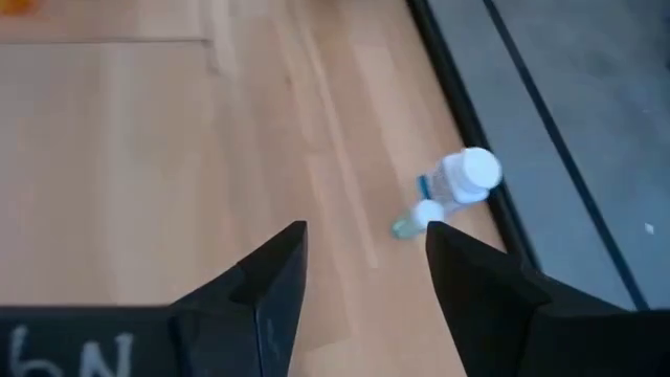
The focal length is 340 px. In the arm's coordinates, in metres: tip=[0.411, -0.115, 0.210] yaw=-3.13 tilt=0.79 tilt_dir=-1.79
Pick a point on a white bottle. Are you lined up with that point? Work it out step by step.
White bottle: at (467, 175)
Where the gripper would land if it went straight down: (290, 301)
Gap right in the picture ≈ 0.139 m
Gap up in the picture ≈ 0.102 m
Picture right, in the arm's axes = (cos(yaw), sin(yaw)) = (cos(-3.13), sin(-3.13)) = (-1.000, -0.012)
Picture up, in the arm's axes = (-sin(yaw), cos(yaw)) = (0.012, -1.000)
Move = gap right × picture right + gap up × picture up = 0.139 × (-1.000, -0.012) + 0.102 × (0.012, -1.000) = (-0.138, -0.104) m
New position = tip + move = (0.411, -0.115) + (-0.138, -0.104) = (0.273, -0.219) m
Distance to move = √((-0.138)² + (-0.104)²) = 0.173 m
Lined up (within 0.02 m)? 0.173 ≥ 0.02, so no
